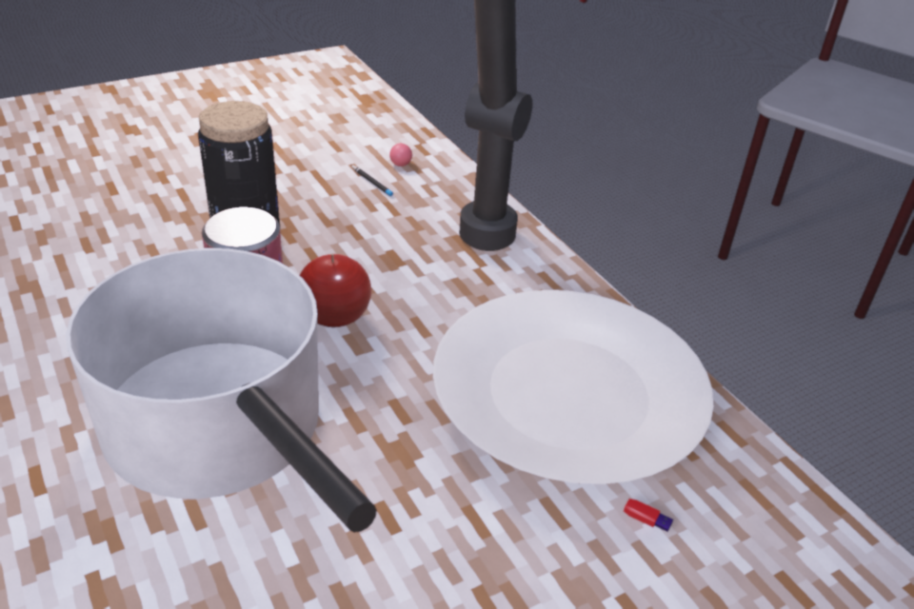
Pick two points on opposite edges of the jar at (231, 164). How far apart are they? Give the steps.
Actual span ≈ 7.6 cm
Edge pixels: (202, 167), (274, 161)
Span in the image = √((274 - 202)² + (167 - 161)²) = 72 px
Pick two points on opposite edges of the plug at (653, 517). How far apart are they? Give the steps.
Actual span ≈ 3.9 cm
Edge pixels: (625, 504), (670, 526)
Span in the image = √((670 - 625)² + (526 - 504)²) = 50 px
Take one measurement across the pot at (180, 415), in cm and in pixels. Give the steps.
Actual span ≈ 18.4 cm
Edge pixels: (98, 440), (317, 376)
Span in the image = √((317 - 98)² + (440 - 376)²) = 228 px
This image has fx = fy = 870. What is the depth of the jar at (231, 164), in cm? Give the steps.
Distance = focal length · actual span / span in the image = 870 · 7.6 / 72 = 91.8 cm
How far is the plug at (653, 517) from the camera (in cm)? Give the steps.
Distance = focal length · actual span / span in the image = 870 · 3.9 / 50 = 67.9 cm
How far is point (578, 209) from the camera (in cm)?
255.9
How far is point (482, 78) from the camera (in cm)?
89.8
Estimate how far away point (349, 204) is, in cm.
108.7
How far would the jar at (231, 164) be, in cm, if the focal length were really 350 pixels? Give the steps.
Distance = focal length · actual span / span in the image = 350 · 7.6 / 72 = 36.9 cm
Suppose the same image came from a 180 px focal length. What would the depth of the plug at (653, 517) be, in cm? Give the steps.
Distance = focal length · actual span / span in the image = 180 · 3.9 / 50 = 14.0 cm
